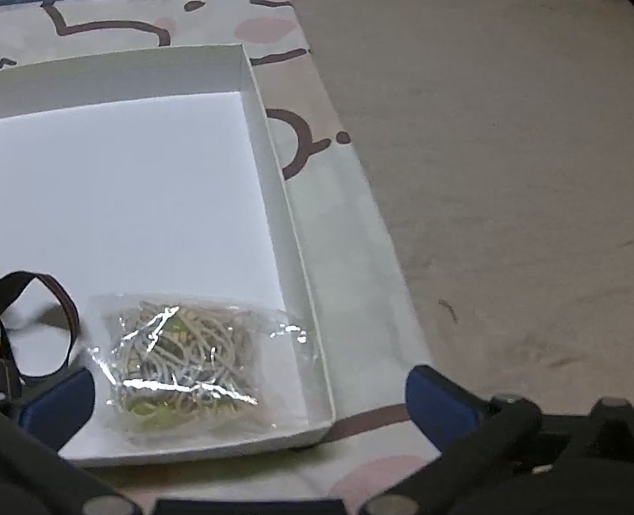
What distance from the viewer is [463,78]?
0.506 m

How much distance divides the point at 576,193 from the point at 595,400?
0.210 m

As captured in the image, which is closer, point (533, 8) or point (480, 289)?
point (480, 289)

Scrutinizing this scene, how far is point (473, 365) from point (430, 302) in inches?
2.13

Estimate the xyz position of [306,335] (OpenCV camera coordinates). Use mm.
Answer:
(-5, 42, 263)

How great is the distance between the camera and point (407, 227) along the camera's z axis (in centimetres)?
37.0

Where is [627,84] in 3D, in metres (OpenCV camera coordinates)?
(0.480, -0.254, 0.589)

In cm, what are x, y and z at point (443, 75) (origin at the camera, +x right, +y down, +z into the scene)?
(14.6, -20.2, 50.3)

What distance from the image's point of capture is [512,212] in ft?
1.303

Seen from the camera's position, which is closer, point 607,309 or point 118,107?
point 607,309

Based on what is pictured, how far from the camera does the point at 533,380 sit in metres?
0.310

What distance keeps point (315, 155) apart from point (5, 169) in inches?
9.84

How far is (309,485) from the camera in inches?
9.23

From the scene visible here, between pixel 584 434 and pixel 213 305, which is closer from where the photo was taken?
pixel 584 434

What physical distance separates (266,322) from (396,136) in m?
0.233

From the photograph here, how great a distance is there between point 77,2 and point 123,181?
29.2cm

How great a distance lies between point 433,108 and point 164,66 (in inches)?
10.34

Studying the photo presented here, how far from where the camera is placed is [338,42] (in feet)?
1.668

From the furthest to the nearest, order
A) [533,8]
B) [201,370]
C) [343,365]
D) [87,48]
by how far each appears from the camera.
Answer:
[533,8]
[87,48]
[343,365]
[201,370]

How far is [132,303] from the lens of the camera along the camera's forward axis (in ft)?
0.894

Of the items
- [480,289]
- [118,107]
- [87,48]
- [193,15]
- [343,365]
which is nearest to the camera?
[343,365]

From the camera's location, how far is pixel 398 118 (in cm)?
44.5

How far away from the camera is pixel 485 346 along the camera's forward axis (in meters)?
0.319
